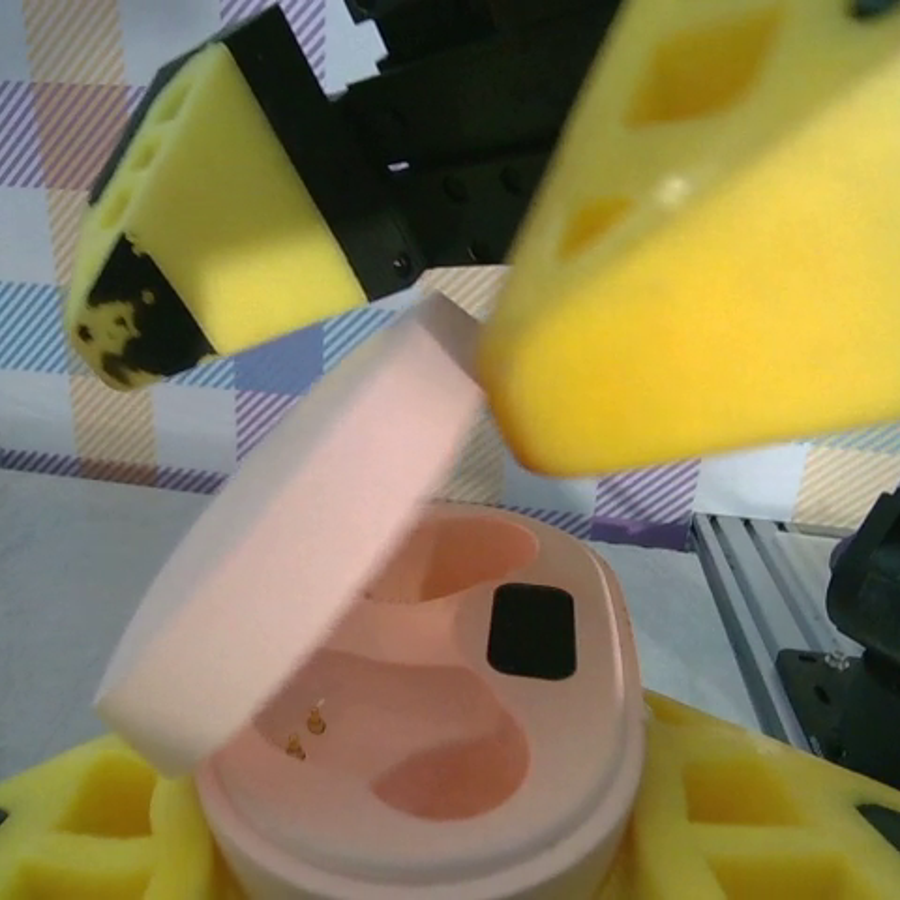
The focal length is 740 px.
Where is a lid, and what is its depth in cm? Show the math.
Pixel: (300, 544)
Endpoints: (130, 739), (470, 319)
Apparent size = √((470 - 130)² + (739 - 319)²) = 540 px
Real size ≈ 4.3 cm
Distance = focal length × real size / apparent size = 740 × 4.3 / 540 = 5.9 cm
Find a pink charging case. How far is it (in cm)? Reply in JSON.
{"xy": [450, 750], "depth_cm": 6.3}
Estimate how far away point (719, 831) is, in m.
0.057
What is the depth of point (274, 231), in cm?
14.1
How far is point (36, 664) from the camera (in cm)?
43.2
